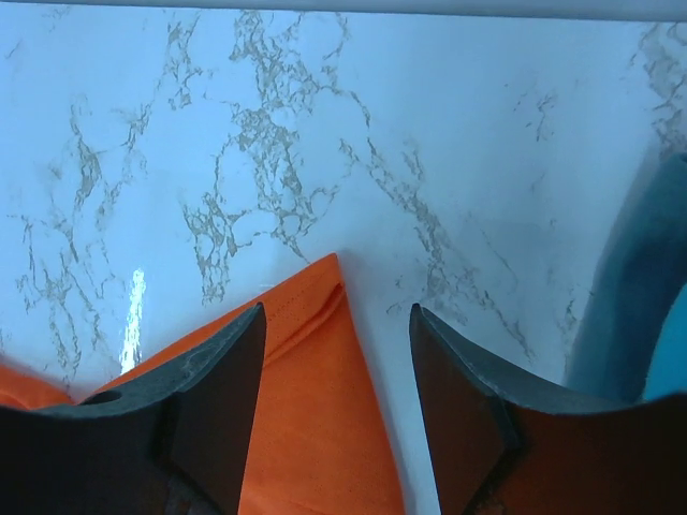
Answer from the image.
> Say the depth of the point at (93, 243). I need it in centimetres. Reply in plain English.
Looking through the camera, the point at (93, 243) is about 21.6cm away.
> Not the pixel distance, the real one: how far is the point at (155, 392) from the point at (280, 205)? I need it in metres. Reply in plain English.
As the crow flies, the point at (155, 392) to the point at (280, 205) is 0.125m.
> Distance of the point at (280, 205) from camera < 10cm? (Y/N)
N.
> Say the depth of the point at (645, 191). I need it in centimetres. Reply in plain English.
The distance between the lens and the point at (645, 191) is 15.6cm.
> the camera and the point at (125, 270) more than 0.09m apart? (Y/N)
Y.
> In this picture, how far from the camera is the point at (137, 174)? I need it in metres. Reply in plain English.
The point at (137, 174) is at a depth of 0.209m.
